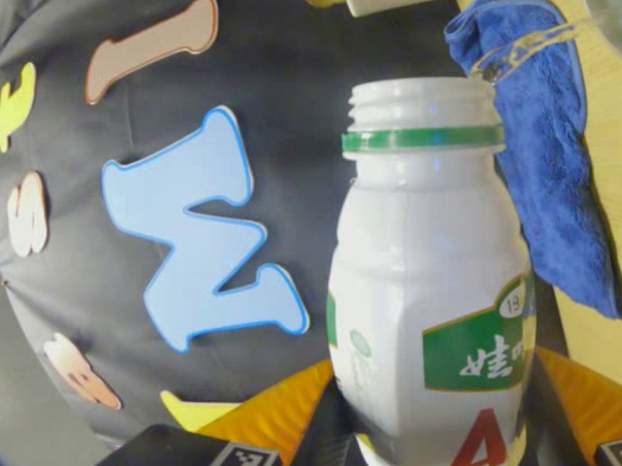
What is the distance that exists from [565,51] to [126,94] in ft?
2.407

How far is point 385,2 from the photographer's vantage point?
418mm

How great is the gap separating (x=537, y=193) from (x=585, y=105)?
0.437 feet

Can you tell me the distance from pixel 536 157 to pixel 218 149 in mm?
460

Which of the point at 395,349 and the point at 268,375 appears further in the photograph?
the point at 268,375

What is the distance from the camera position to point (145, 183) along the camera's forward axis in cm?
63.7

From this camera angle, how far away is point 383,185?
0.291ft

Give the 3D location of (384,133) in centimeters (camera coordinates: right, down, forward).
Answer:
(1.7, -2.7, 8.4)

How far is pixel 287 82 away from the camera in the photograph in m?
0.539

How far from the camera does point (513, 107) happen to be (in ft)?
1.203

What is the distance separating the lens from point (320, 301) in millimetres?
590

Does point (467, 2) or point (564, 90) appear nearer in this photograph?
point (564, 90)

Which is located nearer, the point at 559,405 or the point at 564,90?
the point at 559,405

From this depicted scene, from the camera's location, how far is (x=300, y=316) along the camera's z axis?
60.1 cm

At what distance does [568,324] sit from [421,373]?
1.950 ft

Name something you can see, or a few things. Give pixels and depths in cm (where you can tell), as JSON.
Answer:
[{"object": "thin stream", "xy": [536, 47]}, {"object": "blue towel", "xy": [552, 163], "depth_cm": 31.1}, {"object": "tilted water bottle", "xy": [429, 291]}]

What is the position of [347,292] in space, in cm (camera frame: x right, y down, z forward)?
(0.9, 1.8, 9.6)

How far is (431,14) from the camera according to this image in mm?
461
